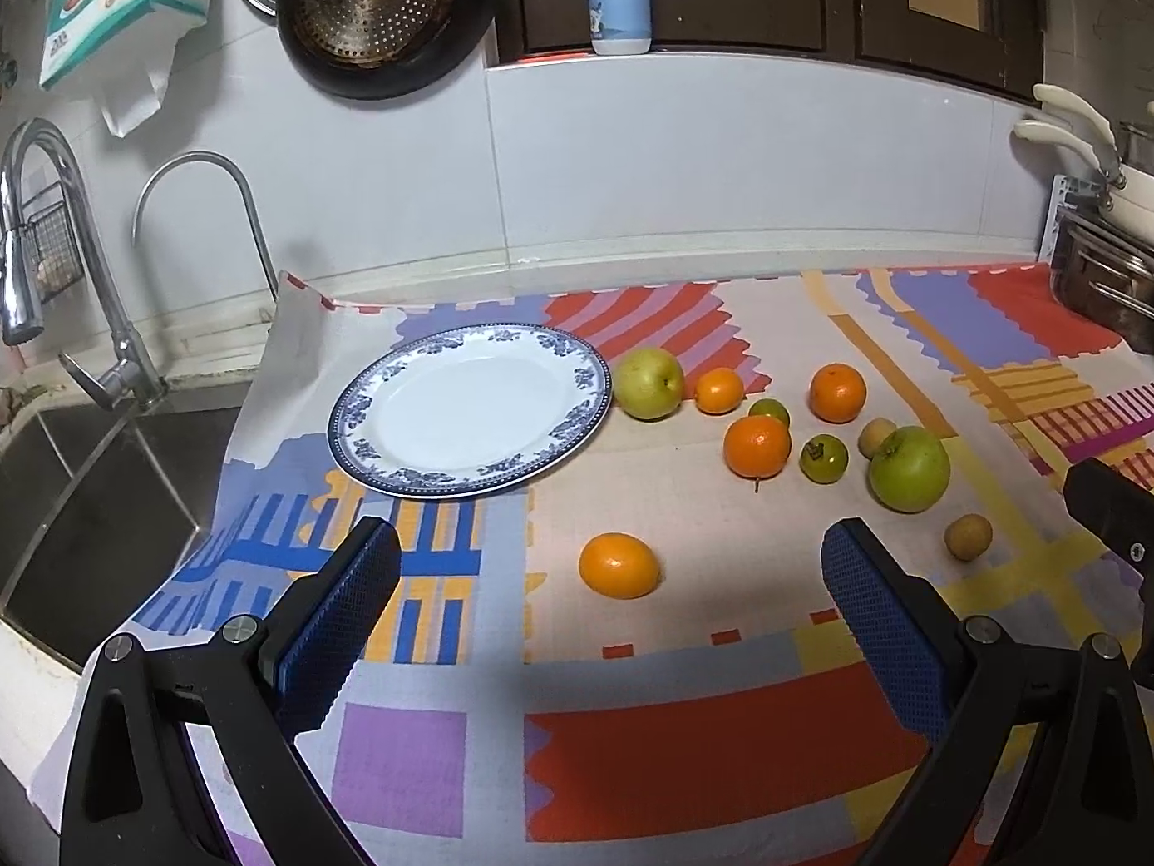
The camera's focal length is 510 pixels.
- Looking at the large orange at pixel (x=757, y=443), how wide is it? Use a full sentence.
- A gripper closing on the large orange at pixel (x=757, y=443) needs an opening of about 3.9 cm.
